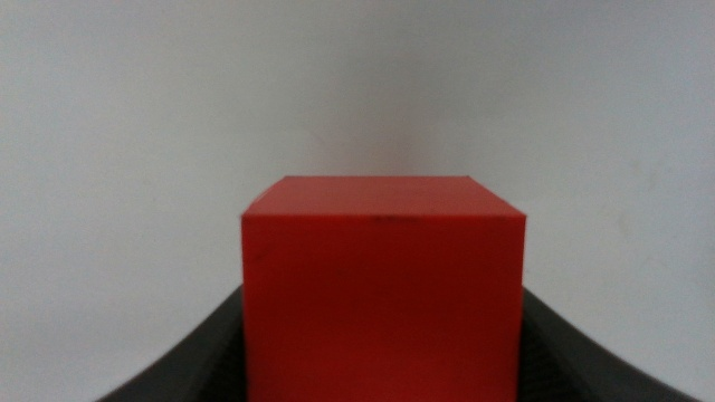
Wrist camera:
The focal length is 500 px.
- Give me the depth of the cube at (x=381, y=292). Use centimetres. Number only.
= 9.1
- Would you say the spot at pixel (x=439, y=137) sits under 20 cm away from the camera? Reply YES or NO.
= YES
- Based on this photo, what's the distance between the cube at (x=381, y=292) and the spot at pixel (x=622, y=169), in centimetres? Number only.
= 12.0
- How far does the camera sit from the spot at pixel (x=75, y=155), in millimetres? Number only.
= 159
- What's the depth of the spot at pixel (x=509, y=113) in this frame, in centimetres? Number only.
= 16.7
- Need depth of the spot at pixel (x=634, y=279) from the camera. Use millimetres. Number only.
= 177
